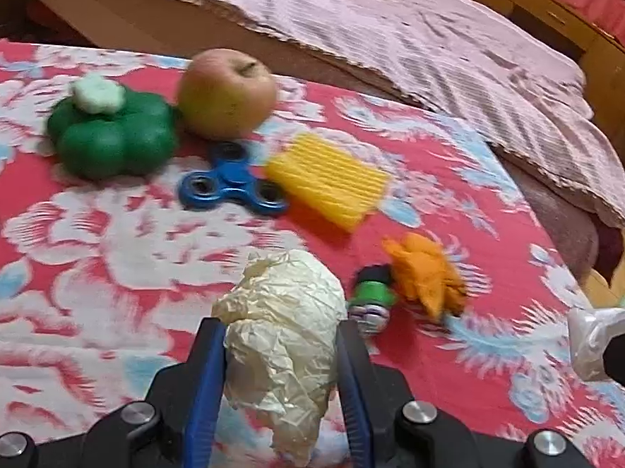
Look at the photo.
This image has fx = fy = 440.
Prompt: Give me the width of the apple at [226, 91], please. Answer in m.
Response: Maybe 0.068 m.

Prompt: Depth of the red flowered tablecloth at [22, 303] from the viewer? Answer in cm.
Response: Approximately 18.5 cm.

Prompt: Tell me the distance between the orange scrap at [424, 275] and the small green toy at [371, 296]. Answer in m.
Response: The distance is about 0.032 m.

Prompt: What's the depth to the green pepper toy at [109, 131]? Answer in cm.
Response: Maybe 25.3 cm.

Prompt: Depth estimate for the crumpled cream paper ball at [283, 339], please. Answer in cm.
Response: I'd estimate 10.7 cm.

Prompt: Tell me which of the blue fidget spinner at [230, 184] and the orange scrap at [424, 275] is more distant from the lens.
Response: Looks like the blue fidget spinner.

